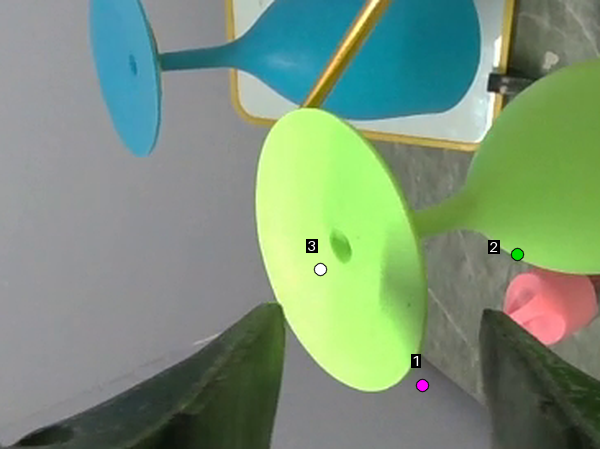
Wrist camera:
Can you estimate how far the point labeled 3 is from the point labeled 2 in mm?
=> Around 70 mm, point to point.
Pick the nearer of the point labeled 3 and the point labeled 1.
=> I'd say the point labeled 3.
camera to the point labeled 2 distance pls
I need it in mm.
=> 204 mm.
